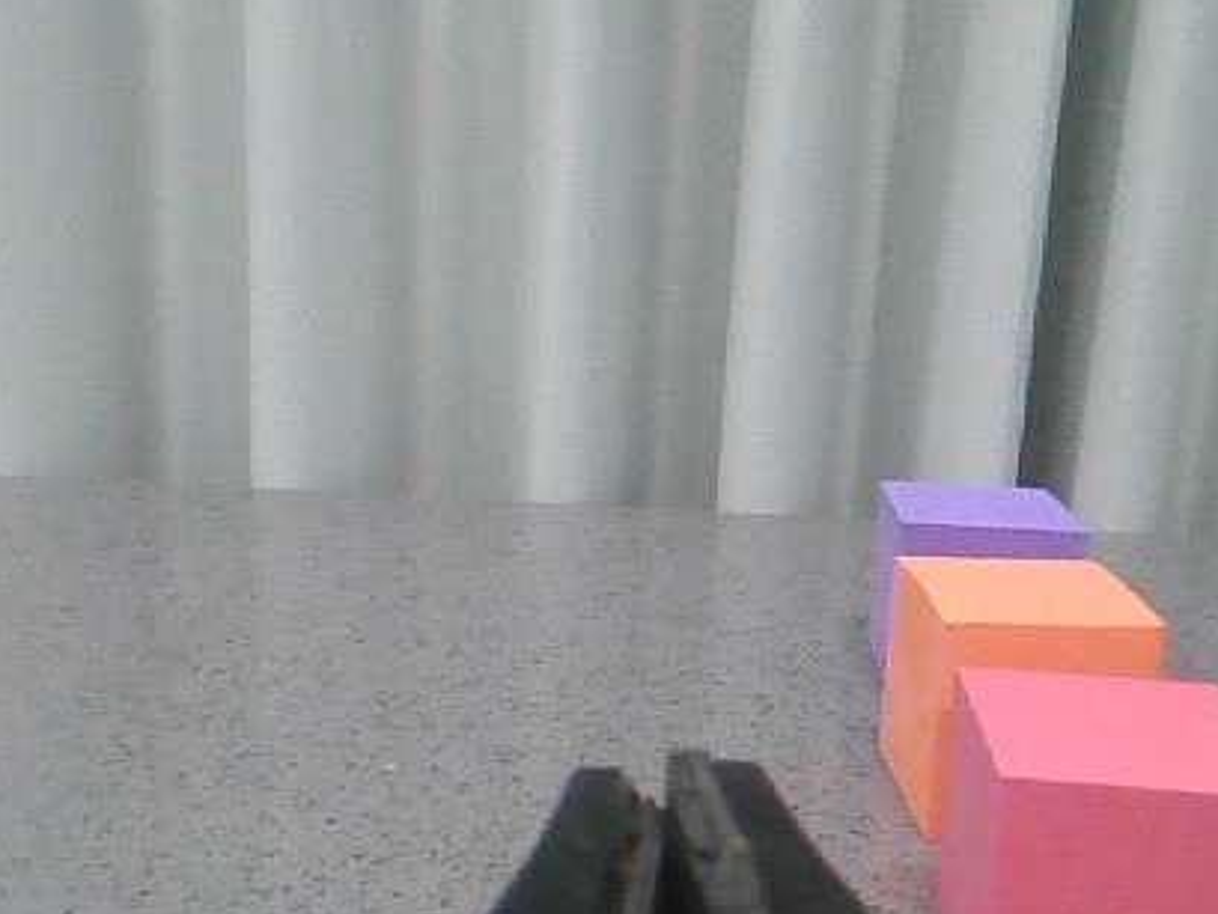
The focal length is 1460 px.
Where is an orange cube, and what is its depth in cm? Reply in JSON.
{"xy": [963, 608], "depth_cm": 38.5}
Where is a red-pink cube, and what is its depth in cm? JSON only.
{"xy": [1127, 820], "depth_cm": 28.5}
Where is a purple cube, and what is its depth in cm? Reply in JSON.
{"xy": [930, 519], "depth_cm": 48.2}
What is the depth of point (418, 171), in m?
0.712
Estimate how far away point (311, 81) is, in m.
0.678
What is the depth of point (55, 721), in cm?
44.0
